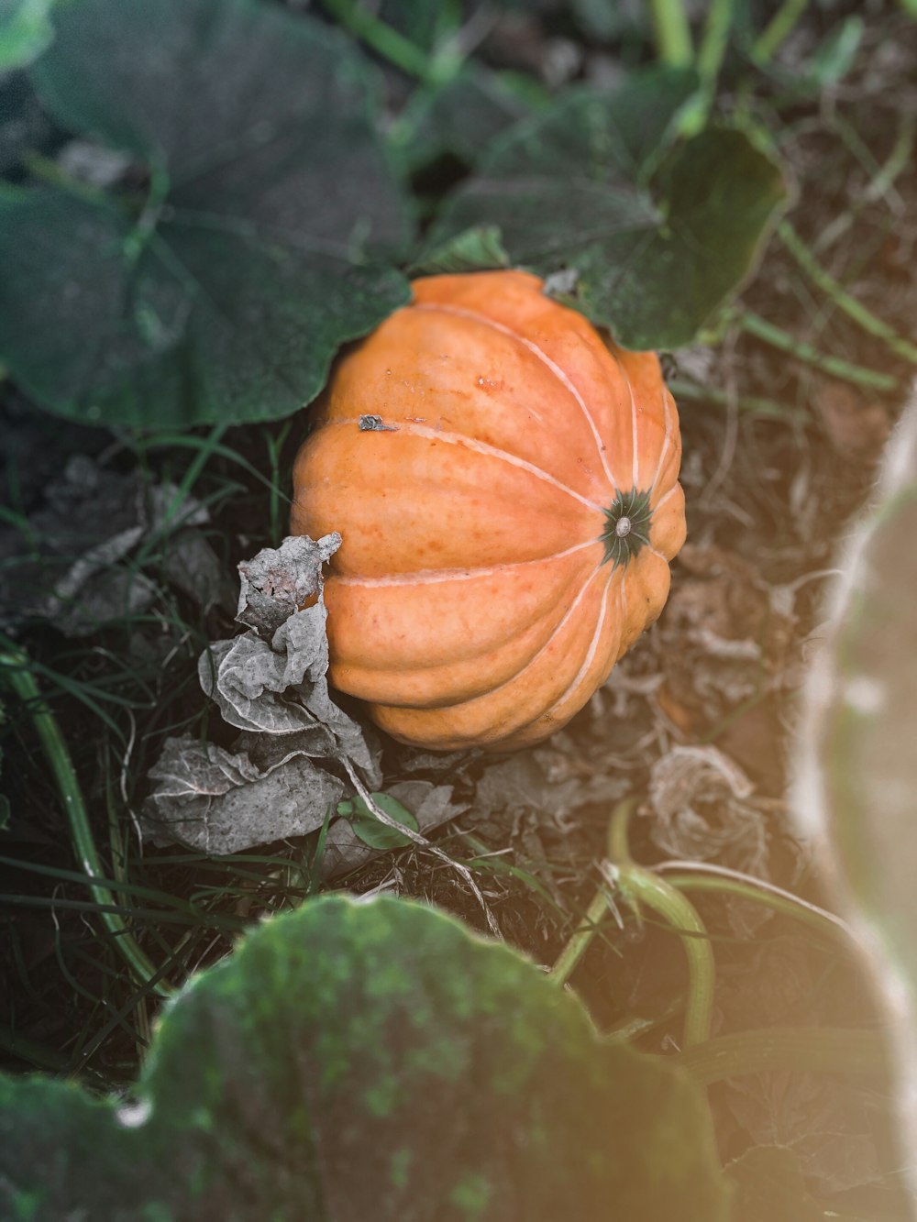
<question>Could you tell me how far apart the large green leaf at pixel <626, 205> and the fuzzy green stem at pixel <671, 916> really are? Reply in plain English.</question>
<answer>distance from the large green leaf at pixel <626, 205> to the fuzzy green stem at pixel <671, 916> is roughly 32.1 centimetres</answer>
<question>How far into the scene is the fuzzy green stem at pixel <671, 916>, counting from the camera? Reply in plain English.</question>
<answer>In camera coordinates, the fuzzy green stem at pixel <671, 916> has a depth of 57.1 centimetres.</answer>
<question>Could you work out the distance between the curled dry leaf at pixel <270, 721> and the orange pumpkin at pixel <490, 510>? Reply in plain English.</question>
<answer>The distance from the curled dry leaf at pixel <270, 721> to the orange pumpkin at pixel <490, 510> is 12.4 centimetres.</answer>
<question>how far away is the curled dry leaf at pixel <270, 721> from the camera in this shot
Reply in plain English.</question>
<answer>By my estimate, the curled dry leaf at pixel <270, 721> is 52.8 centimetres from the camera.</answer>
<question>the depth at the orange pumpkin? Reply in plain English.</question>
<answer>The distance between the lens and the orange pumpkin is 50.0 centimetres.</answer>
<question>Checking: how far is the large green leaf at pixel <626, 205> from my camera right now? Reply in plain English.</question>
<answer>The distance from the camera to the large green leaf at pixel <626, 205> comes out to 60.6 centimetres.</answer>
<question>Say the depth of the spot at <555, 798>. Reply in plain English.</question>
<answer>The spot at <555, 798> lies at roughly 60.3 centimetres from the camera.</answer>
